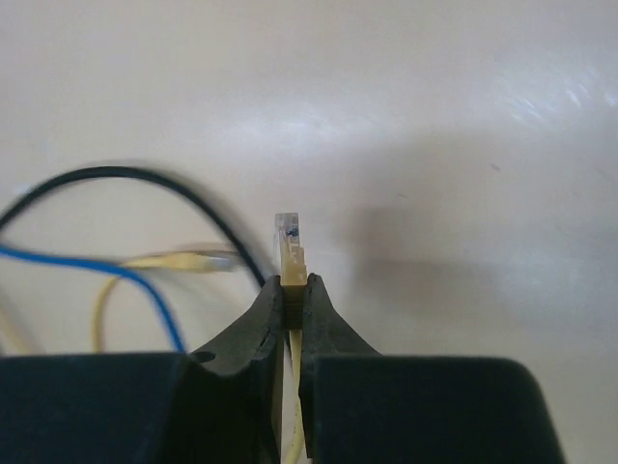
Along the camera's viewing axis, pixel x=443, y=183 is 16 centimeters out.
The distance of pixel x=453, y=353 from pixel x=577, y=365 is about 5 centimeters.
In camera coordinates, pixel x=577, y=365 has a depth of 16 centimeters.
The range from the camera to pixel x=443, y=117 is 16 centimeters.
In this photo, of pixel x=471, y=19 and pixel x=416, y=260, the one closer to the camera is pixel x=471, y=19.
Pixel x=453, y=353 has a depth from the camera of 18 centimeters.
Seen from the camera, pixel x=583, y=376 lies at a depth of 16 centimeters.
Pixel x=443, y=117 and pixel x=583, y=376 sit about 12 centimeters from each other.
